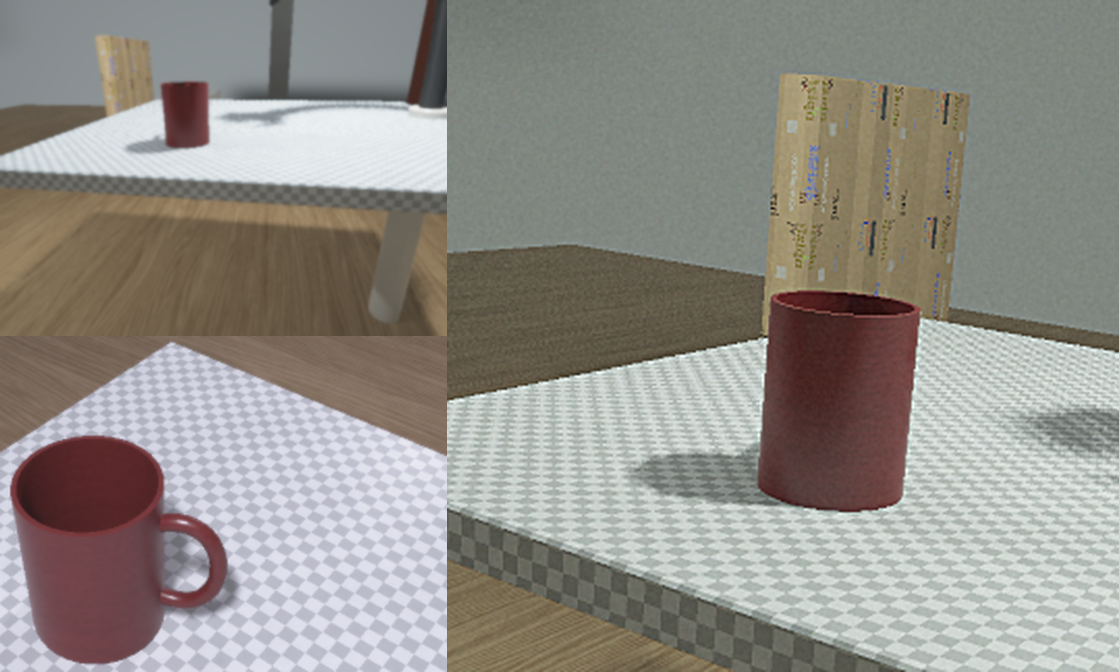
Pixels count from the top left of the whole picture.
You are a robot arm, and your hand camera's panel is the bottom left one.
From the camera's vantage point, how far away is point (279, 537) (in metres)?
0.519

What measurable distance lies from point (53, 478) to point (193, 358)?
0.286m

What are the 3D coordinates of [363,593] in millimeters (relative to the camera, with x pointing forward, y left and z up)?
(487, -87, -56)

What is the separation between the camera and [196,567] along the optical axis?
495 millimetres

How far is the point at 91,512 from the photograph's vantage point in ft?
1.509

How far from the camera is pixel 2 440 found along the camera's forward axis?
1604mm

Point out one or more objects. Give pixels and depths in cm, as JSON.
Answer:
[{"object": "mug", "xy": [110, 570], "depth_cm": 38.5}]

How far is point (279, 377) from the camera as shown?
1.827m

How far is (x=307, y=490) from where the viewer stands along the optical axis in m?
0.557

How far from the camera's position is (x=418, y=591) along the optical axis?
1.610ft

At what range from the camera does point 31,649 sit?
0.440 m

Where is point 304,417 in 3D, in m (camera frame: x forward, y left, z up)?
(0.622, -0.065, 0.070)
